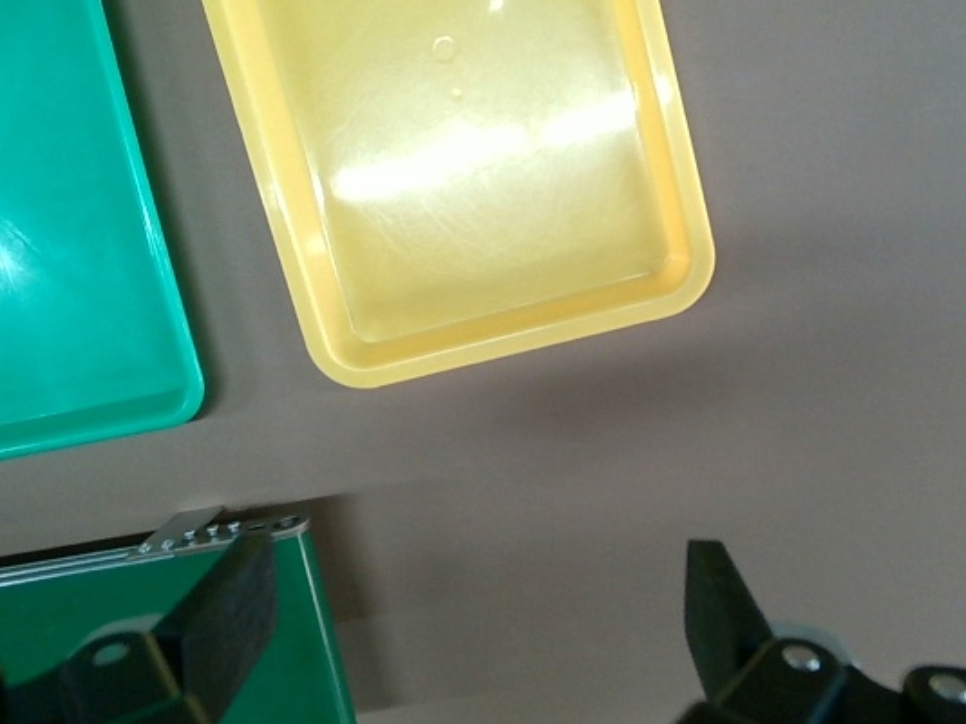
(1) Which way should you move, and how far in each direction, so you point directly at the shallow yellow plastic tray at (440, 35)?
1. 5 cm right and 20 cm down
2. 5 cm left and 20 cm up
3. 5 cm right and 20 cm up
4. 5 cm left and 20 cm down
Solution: 2
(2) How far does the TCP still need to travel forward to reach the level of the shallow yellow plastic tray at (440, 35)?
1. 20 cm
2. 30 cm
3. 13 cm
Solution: 2
